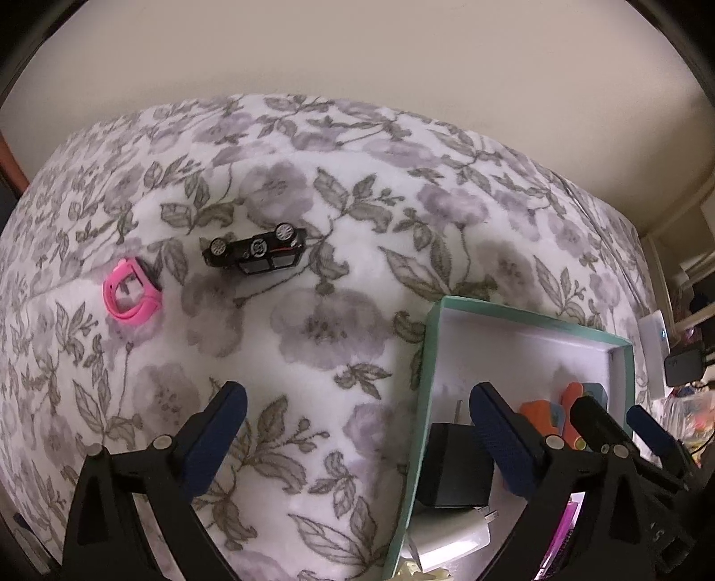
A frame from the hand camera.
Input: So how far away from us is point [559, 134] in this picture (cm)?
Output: Roughly 24.7 cm from the viewpoint.
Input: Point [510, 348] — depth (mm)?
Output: Close to 183 mm.
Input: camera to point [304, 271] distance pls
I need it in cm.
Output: It's 19.1 cm away.
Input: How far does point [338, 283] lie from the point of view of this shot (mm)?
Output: I'd say 190 mm.
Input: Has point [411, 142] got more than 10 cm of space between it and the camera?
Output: yes
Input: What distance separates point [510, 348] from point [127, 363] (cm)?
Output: My estimate is 29.3 cm.
